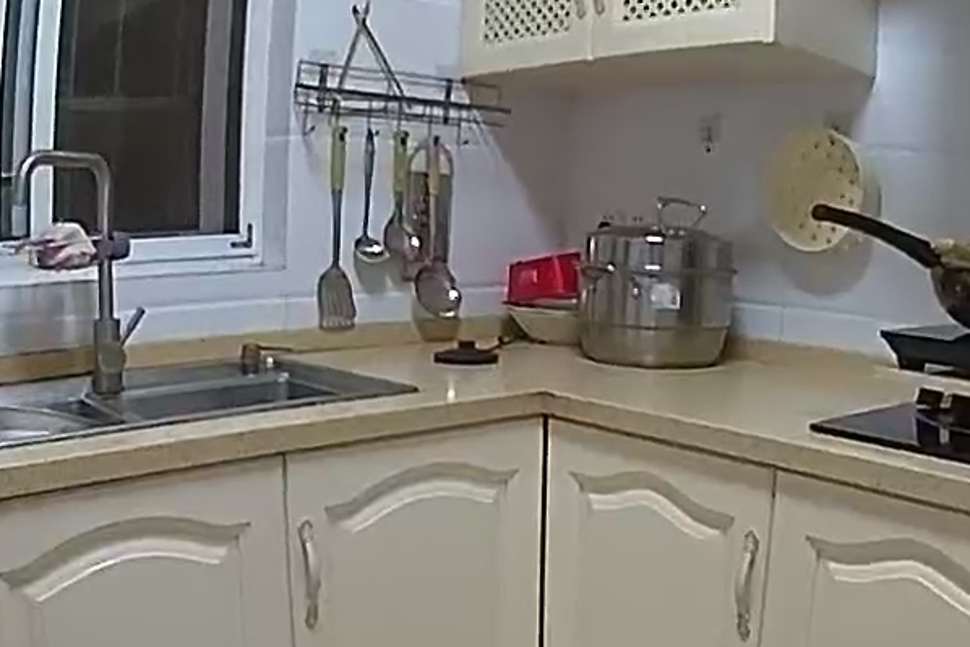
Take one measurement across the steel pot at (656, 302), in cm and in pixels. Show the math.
Physical size ≈ 27.2 cm
Edges: (582, 282), (734, 287)
Size in the image = √((734 − 582)² + (287 − 282)²) = 152 px
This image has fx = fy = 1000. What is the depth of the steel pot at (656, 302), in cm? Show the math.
Distance from the camera = focal length × physical size ÷ size in the image = 1000 × 27.2 ÷ 152 = 178.9 cm
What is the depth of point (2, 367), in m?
1.354
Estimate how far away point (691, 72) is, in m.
1.717
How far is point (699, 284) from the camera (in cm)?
172.9
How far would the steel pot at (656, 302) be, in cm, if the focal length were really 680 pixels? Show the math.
Distance from the camera = focal length × physical size ÷ size in the image = 680 × 27.2 ÷ 152 = 121.7 cm
